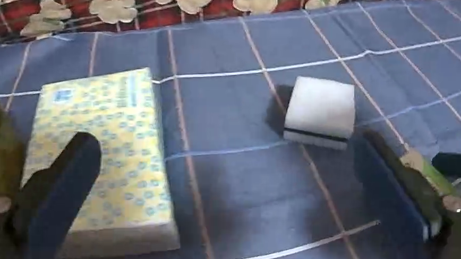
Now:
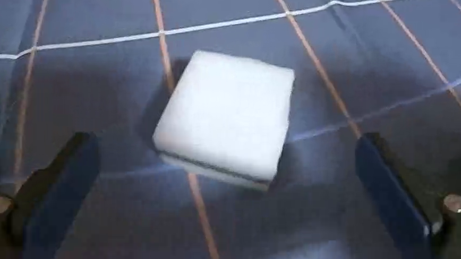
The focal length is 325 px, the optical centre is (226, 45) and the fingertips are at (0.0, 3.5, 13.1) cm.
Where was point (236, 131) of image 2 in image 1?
[330, 115]
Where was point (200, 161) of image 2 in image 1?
[313, 132]
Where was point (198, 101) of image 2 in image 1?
[308, 101]
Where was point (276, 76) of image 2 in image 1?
[346, 89]
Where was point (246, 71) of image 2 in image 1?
[330, 86]
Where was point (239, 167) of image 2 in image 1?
[334, 132]
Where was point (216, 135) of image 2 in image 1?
[321, 117]
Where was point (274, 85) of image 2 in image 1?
[345, 93]
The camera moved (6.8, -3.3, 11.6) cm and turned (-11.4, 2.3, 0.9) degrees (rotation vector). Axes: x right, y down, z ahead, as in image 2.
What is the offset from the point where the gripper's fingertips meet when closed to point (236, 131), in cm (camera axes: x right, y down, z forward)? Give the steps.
Match in image 1: (330, 115)
Lens distortion: small
Without the rotation = (330, 115) rotated by (11.4, -2.3, -0.9) degrees = (314, 47)
Disparity in y = 47 − 131 = -84 px
Pixels from centre = 47 − 45 = 2 px
Depth = (focal length × move down − pixels from centre × move ahead) ÷ disparity = (325 × (-3.3) − 2 × 11.6) ÷ (-84) = (-1072.5 − 23.2) ÷ (-84) = -1095.7 ÷ (-84) = 13.0 cm
Right of the camera = (x − centre x) × depth ÷ focal length = (236 − 226) × 13.0 ÷ 325 = 0.4 cm
Down from the camera = (y − centre y) × depth ÷ focal length = (131 − 45) × 13.0 ÷ 325 = 3.4 cm
From the fingertips = (right, down, depth) − fingertips = (0.4, 3.4, 13.0) − (0.0, 3.5, 13.1) = (0.4, -0.1, -0.1) cm
Is that point where the fingertips would close? yes
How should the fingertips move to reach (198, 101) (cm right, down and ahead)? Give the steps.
Match in image 1: (308, 101)
Lens distortion: small
Without the rotation = (308, 101) rotated by (11.4, -2.3, -0.9) degrees = (294, 34)
Disparity in x = 294 − 198 = 96 px
Pixels from centre = 294 − 226 = 68 px
Depth = (focal length × move right − pixels from centre × move ahead) ÷ disparity = (325 × 6.8 − 68 × 11.6) ÷ 96 = (2210 − 788.8) ÷ 96 = 1421.2 ÷ 96 = 14.8 cm
Right of the camera = (x − centre x) × depth ÷ focal length = (198 − 226) × 14.8 ÷ 325 = -1.3 cm
Down from the camera = (y − centre y) × depth ÷ focal length = (101 − 45) × 14.8 ÷ 325 = 2.6 cm
From the fingertips = (right, down, depth) − fingertips = (-1.3, 2.6, 14.8) − (0.0, 3.5, 13.1) = (-1.3, -0.9, 1.7) cm
Is that point where the fingertips would close? no
